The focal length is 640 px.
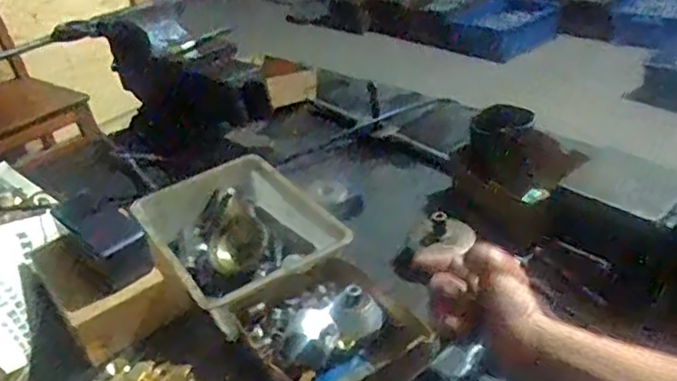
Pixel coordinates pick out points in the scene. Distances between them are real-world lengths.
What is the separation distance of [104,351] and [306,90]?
0.588m

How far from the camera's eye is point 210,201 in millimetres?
832

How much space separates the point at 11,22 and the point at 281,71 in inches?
47.29

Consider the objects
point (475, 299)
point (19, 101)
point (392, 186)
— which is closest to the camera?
point (475, 299)

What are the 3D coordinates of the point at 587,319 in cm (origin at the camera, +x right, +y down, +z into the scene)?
(24.7, 12.8, 63.9)

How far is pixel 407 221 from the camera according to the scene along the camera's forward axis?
30.98 inches

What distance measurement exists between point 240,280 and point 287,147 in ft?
1.264

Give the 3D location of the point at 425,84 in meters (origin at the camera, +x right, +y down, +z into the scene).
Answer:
(0.170, -0.207, 1.256)

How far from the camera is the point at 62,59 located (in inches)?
73.90

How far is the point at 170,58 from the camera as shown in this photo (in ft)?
3.332

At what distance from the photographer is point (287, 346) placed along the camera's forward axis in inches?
23.69

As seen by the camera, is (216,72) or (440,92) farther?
(440,92)

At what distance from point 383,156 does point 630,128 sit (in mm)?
457

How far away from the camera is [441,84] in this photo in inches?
47.27

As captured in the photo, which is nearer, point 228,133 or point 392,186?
point 392,186

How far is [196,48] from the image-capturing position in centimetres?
100.6

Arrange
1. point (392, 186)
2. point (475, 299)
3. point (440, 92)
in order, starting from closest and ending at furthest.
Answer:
point (475, 299) < point (392, 186) < point (440, 92)

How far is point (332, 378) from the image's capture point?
581mm

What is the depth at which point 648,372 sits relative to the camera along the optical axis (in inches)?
16.26

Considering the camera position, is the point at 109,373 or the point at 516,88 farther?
the point at 516,88

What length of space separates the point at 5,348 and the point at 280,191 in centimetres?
35.0

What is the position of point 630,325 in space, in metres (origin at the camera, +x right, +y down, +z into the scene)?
(0.282, 0.130, 0.623)

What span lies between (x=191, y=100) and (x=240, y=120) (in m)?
0.085
